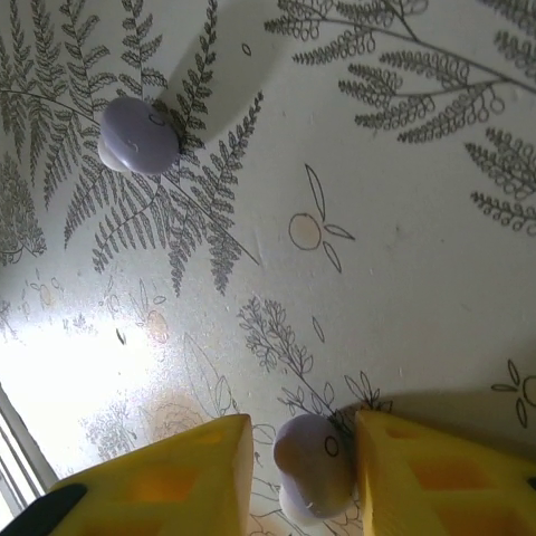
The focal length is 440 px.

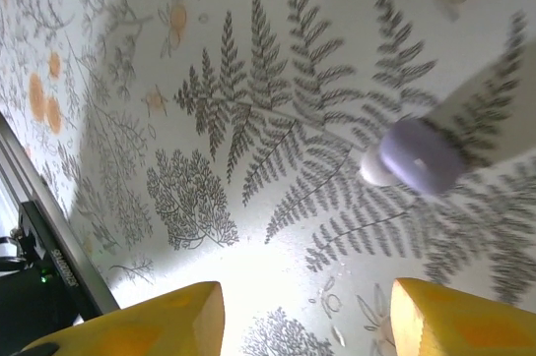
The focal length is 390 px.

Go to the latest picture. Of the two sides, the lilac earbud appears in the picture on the right.
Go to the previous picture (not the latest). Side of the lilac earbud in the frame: left.
